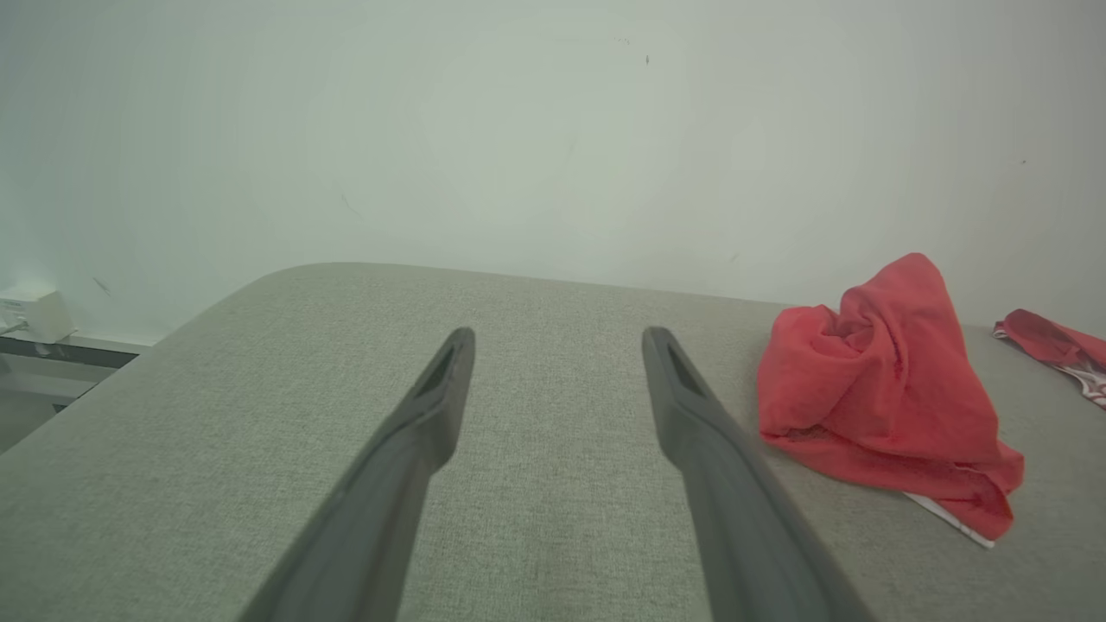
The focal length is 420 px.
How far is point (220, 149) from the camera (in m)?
0.573
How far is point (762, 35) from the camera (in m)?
0.508
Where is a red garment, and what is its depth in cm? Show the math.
Location: (877, 411)
Edge pixels: (803, 463), (980, 383)
Apparent size = √((980 - 803)² + (463 - 383)²) = 194 px
True size ≈ 10.2 cm
Distance from the camera = focal length · true size / apparent size = 420 · 10.2 / 194 = 22.1 cm
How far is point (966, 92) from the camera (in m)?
0.526
